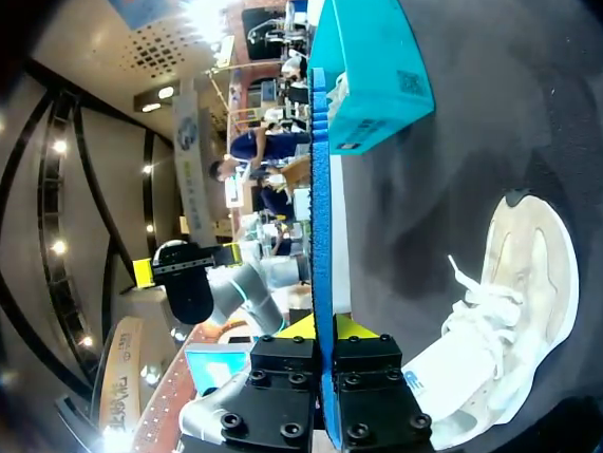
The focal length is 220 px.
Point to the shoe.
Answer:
(512, 312)

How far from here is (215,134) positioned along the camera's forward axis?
634.0cm

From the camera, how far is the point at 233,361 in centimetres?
127.8

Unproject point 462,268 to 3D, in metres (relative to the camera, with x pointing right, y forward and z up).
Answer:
(0.224, 0.249, -0.059)

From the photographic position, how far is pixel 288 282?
206.0 cm

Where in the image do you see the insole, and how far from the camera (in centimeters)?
[321,207], 8.4 centimeters

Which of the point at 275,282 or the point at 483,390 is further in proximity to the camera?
the point at 275,282

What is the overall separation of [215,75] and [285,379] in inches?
265.94

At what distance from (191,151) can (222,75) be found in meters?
2.336

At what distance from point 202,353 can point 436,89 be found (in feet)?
5.715

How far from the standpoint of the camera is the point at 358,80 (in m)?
0.244

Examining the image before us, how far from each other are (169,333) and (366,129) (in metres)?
5.356

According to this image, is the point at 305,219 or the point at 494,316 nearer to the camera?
the point at 494,316

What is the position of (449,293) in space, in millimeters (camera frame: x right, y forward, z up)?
(227, 278, -103)

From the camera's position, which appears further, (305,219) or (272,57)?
(272,57)

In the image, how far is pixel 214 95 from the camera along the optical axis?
5217mm

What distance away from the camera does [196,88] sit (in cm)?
481.5

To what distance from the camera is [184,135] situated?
547.0 centimetres

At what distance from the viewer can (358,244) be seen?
737 mm
